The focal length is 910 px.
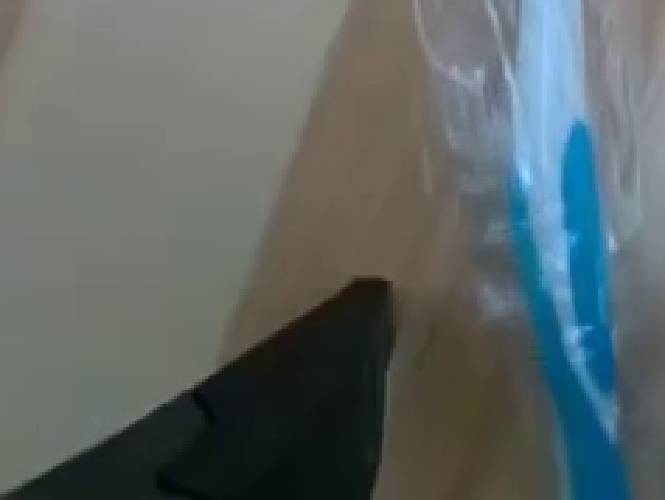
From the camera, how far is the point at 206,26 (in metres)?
0.112

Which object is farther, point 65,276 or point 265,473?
point 65,276

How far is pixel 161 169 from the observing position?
4.46 inches

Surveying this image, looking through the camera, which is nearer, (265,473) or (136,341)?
(265,473)

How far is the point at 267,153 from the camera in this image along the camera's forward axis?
0.112 m

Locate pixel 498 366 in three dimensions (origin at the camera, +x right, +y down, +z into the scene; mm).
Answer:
(20, 14, 111)

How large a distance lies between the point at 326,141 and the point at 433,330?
2.6 cm

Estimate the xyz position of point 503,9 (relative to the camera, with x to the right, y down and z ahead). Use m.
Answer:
(0.020, -0.028, 0.105)

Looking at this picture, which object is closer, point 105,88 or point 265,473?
point 265,473

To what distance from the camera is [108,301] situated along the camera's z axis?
0.115 metres

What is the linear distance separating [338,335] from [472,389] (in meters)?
0.029

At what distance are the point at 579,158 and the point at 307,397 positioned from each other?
0.044 m

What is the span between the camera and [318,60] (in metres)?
0.111

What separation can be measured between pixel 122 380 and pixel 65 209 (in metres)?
0.021

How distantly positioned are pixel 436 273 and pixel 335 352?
1.12 inches

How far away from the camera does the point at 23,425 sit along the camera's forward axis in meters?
0.117

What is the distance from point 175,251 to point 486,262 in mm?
37

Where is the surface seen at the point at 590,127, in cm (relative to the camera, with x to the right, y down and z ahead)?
(3.0, -1.4, 10.2)

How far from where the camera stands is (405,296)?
0.112 meters

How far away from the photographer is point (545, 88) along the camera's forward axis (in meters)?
0.101

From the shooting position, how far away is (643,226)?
0.355 ft
